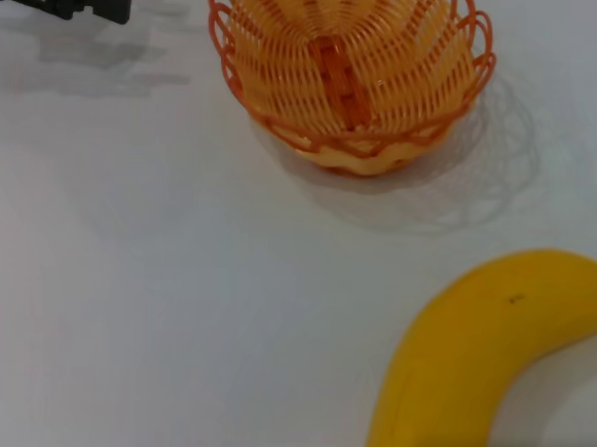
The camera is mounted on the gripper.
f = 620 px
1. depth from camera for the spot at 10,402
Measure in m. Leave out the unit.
0.232
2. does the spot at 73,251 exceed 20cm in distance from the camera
yes
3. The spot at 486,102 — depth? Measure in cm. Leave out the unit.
31.8
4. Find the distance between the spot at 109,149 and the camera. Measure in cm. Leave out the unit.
31.9
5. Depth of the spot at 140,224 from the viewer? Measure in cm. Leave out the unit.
28.4
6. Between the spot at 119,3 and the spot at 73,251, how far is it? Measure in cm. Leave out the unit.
12.7
